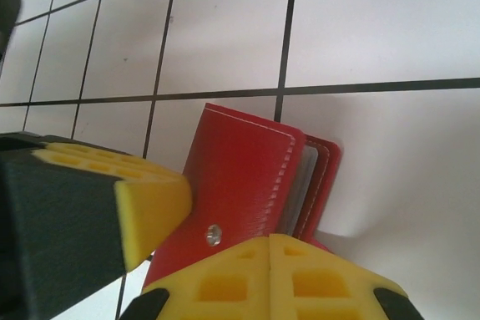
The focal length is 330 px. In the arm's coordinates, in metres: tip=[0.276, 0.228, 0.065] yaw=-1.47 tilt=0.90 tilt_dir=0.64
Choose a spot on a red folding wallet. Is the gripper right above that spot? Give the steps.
Red folding wallet: pixel (243, 160)
Spot straight below the gripper: (342, 243)
Offset right in the picture ≈ -0.027 m
Offset up in the picture ≈ 0.034 m
Picture right, in the arm's axes = (cos(yaw), sin(yaw)) = (cos(-1.47), sin(-1.47)) = (0.101, -0.995)
Picture up, in the arm's axes = (-sin(yaw), cos(yaw)) = (0.995, 0.101)
Move = offset right × picture right + offset up × picture up = -0.027 × (0.101, -0.995) + 0.034 × (0.995, 0.101) = (0.031, 0.030) m
Target = tip + move = (0.276, 0.228) + (0.031, 0.030) = (0.307, 0.258) m
Distance to move = √(0.031² + 0.030²) = 0.043 m
Lined up (within 0.02 m)? 0.043 ≥ 0.02, so no
